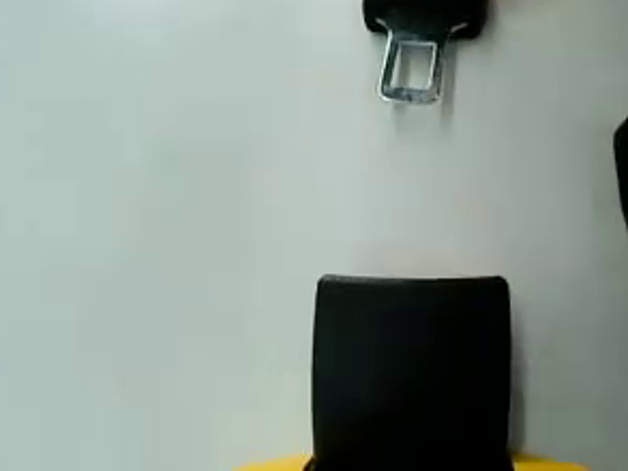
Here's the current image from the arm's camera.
Assess if the spot at pixel x=187, y=88 is at a larger distance from the camera than the spot at pixel x=532, y=50. Yep
Assess if the spot at pixel x=298, y=189 is at a larger distance from the camera than the spot at pixel x=294, y=5. Nope
what is distance of the spot at pixel x=178, y=377 to the camera 15.1 cm
Distance between the spot at pixel x=127, y=281 and the spot at pixel x=346, y=183 please 9.4 cm
What's the depth to the spot at pixel x=346, y=183? 15.7 cm
Quick one: depth of the spot at pixel x=127, y=281? 16.9 cm
Based on this photo, what's the distance between the spot at pixel x=178, y=377 and the spot at pixel x=187, y=88? 12.3 cm
